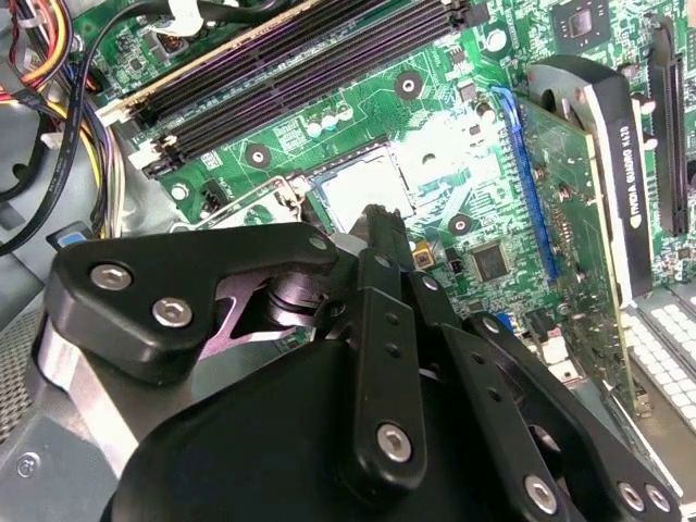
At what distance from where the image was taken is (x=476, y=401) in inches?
3.17

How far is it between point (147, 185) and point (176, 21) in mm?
87

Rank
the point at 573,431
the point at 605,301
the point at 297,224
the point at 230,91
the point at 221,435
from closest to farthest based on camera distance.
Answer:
the point at 221,435, the point at 573,431, the point at 297,224, the point at 605,301, the point at 230,91

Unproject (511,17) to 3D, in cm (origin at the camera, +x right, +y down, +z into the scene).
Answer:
(6.6, -9.7, 17.1)

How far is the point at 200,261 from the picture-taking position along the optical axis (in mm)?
86

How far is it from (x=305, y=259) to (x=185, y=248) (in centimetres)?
3.0

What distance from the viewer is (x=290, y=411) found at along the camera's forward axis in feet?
0.23

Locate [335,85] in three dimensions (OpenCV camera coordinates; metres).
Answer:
(-0.005, -0.073, 0.182)

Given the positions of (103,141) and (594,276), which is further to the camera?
(103,141)

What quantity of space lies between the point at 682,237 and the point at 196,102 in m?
0.25

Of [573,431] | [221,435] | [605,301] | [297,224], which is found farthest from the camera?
[605,301]

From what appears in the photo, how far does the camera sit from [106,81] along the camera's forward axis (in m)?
0.18

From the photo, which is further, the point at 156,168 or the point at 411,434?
the point at 156,168

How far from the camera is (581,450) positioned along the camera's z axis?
0.293 ft

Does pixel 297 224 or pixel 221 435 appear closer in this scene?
pixel 221 435

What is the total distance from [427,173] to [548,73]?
7.2 centimetres

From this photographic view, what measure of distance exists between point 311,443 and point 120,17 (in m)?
0.17

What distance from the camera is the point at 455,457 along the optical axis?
0.07 metres

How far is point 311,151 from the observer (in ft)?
0.66

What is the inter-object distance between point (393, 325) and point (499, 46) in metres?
0.14

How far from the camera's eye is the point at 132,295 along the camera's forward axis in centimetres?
7.0

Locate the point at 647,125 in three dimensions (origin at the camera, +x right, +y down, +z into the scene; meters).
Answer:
(0.135, -0.060, 0.191)

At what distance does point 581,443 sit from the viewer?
0.09 metres
